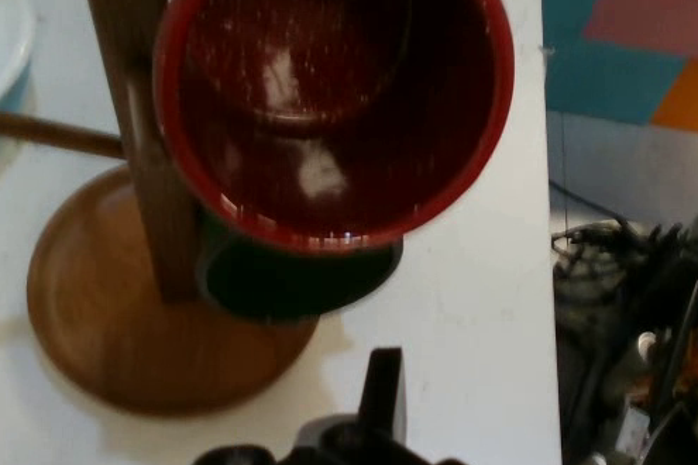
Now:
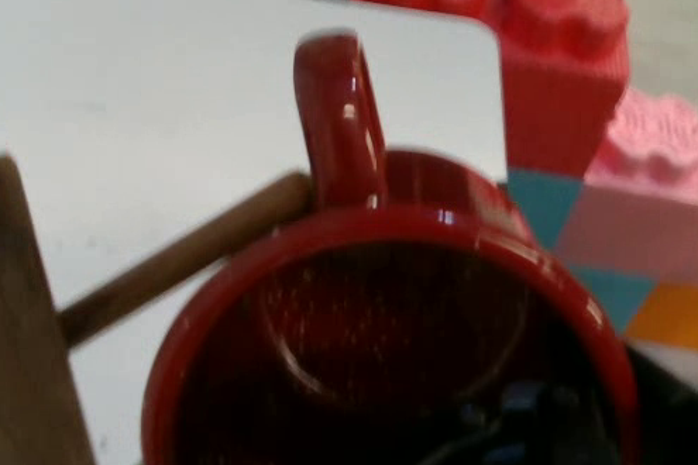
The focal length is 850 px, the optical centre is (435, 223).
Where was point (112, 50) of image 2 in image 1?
out of view
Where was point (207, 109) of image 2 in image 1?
out of view
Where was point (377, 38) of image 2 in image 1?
out of view
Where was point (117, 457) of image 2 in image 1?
hidden
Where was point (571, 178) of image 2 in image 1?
out of view
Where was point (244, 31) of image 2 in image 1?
out of view
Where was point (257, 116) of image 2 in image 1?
out of view
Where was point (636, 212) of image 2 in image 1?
out of view
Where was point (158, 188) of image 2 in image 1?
out of view
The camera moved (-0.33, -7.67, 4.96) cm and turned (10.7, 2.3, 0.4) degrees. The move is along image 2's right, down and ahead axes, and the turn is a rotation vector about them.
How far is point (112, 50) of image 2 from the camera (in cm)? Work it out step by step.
In image 1: out of view, so can't triangulate
Estimated depth ≈ 62.3 cm
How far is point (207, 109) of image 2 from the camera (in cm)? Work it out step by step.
In image 1: out of view, so can't triangulate
Estimated depth ≈ 60.3 cm
